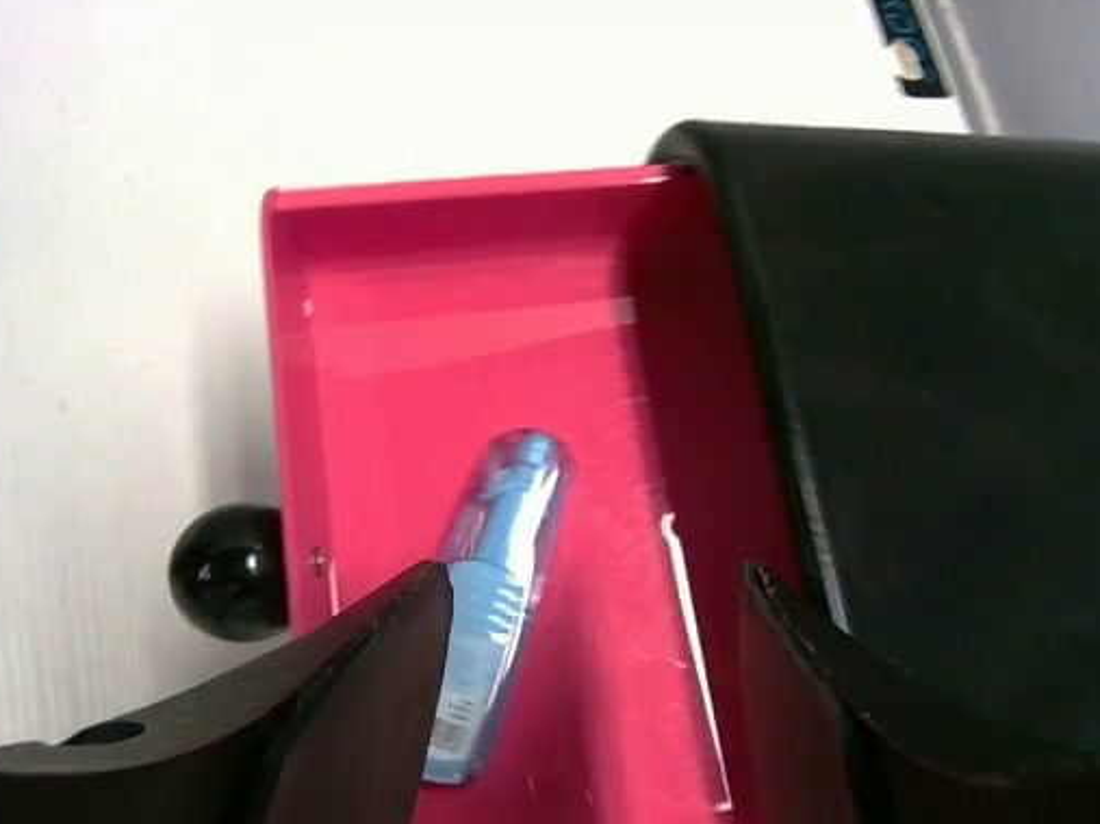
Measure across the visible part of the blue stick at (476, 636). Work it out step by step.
True size ≈ 8.6 cm
Edges: (443, 782), (525, 430)
Apparent size = √((525 − 443)² + (782 − 430)²) = 361 px
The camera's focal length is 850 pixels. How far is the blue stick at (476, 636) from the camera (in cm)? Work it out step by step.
Depth = focal length × true size / apparent size = 850 × 8.6 / 361 = 20.2 cm
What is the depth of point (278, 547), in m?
0.183
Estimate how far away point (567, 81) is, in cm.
41.7
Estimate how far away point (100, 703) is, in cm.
28.4
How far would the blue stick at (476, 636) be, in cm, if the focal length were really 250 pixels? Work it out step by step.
Depth = focal length × true size / apparent size = 250 × 8.6 / 361 = 6.0 cm
